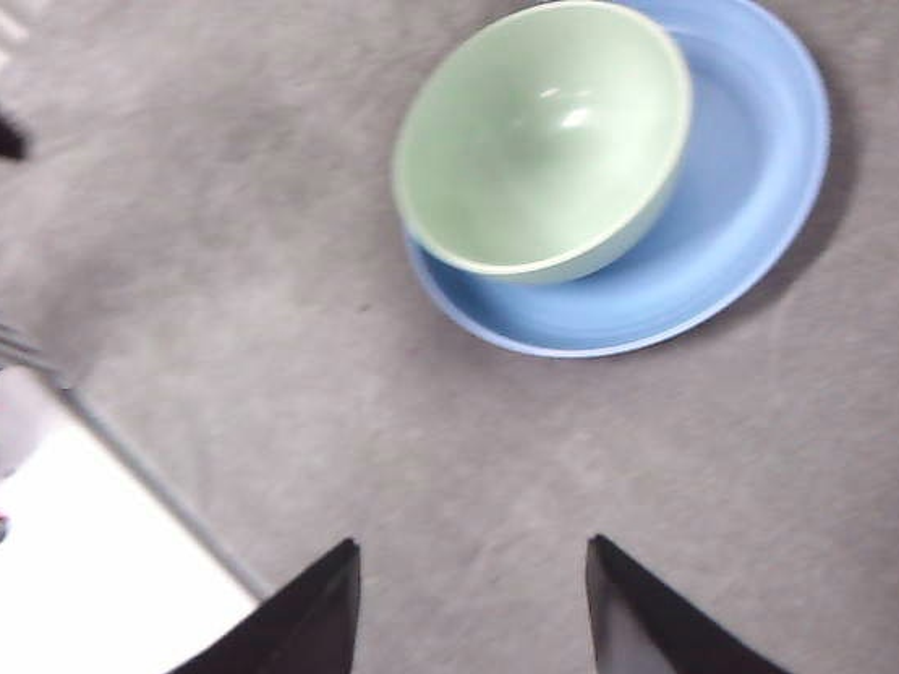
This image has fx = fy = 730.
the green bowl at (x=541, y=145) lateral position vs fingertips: right: 3.8 centimeters
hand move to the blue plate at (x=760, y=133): right: 13.5 centimeters, up: 5.8 centimeters, forward: 25.7 centimeters
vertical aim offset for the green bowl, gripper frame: up: 5.1 centimeters
